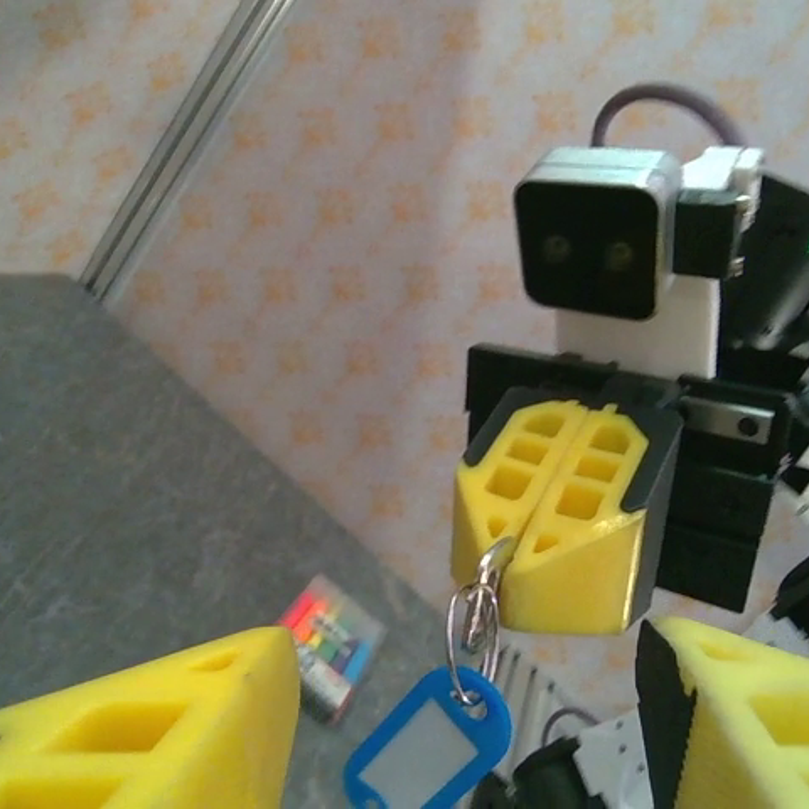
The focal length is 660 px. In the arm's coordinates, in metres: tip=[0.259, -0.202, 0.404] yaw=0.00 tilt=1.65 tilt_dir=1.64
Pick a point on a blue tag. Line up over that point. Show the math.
Blue tag: at (427, 745)
Where the gripper would land: below the image
Error right in the image: about 0.018 m
Error up in the image: about 0.023 m
Image right, in the arm's axes = (cos(yaw), sin(yaw)) = (cos(0.00), sin(0.00)) = (1.000, 0.000)
Image up, in the arm's axes = (-sin(yaw), cos(yaw)) = (0.000, 1.000)
Move = error right * image right + error up * image up = 0.018 * (1.000, 0.000) + 0.023 * (0.000, 1.000) = (0.018, 0.023) m
Goal = tip + move = (0.259, -0.202) + (0.018, 0.023) = (0.277, -0.179) m
Distance to move = sqrt(0.018^2 + 0.023^2) = 0.029 m
Lined up already (within 0.02 m)? 0.029 >= 0.02, so no
